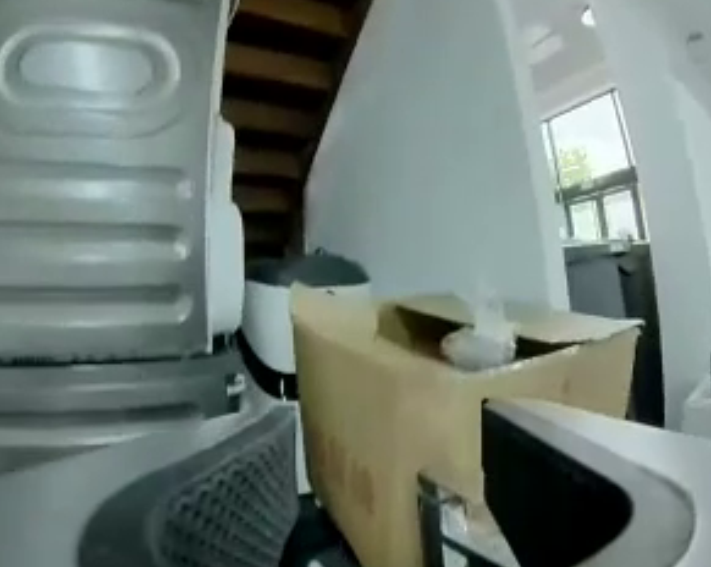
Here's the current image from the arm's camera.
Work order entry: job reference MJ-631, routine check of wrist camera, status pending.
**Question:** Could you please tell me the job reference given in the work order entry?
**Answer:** The job reference is MJ-631.

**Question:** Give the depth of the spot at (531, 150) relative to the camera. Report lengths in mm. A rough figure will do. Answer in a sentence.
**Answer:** The camera's distance to the spot at (531, 150) comes out to 955 mm.

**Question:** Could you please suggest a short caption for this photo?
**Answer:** Robot gripper near an opened box

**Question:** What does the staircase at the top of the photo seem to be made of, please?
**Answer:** Wood

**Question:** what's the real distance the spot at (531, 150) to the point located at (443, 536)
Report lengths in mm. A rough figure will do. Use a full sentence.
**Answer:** Measured point to point, the spot at (531, 150) and the point located at (443, 536) are 978 mm apart.

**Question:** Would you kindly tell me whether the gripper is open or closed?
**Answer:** Open

